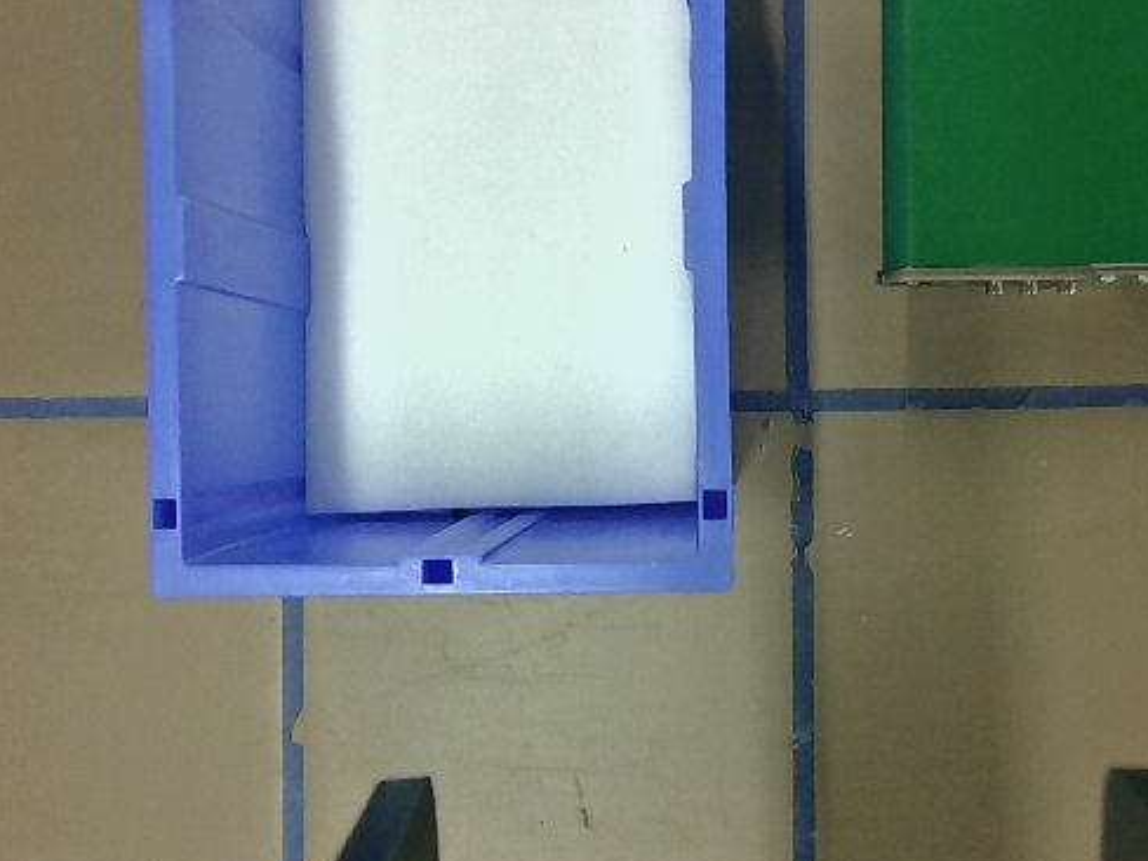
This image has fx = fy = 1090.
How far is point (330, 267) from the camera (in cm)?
47.5
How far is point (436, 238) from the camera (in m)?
0.47
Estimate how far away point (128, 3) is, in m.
0.52
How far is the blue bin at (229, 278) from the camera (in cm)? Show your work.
True size ≈ 20.0 cm
Opposite edges: (149, 221), (723, 214)
Apparent size = sqrt((723 - 149)^2 + (221 - 214)^2) = 574 px
Depth = focal length * true size / apparent size = 1090 * 20.0 / 574 = 38.0 cm
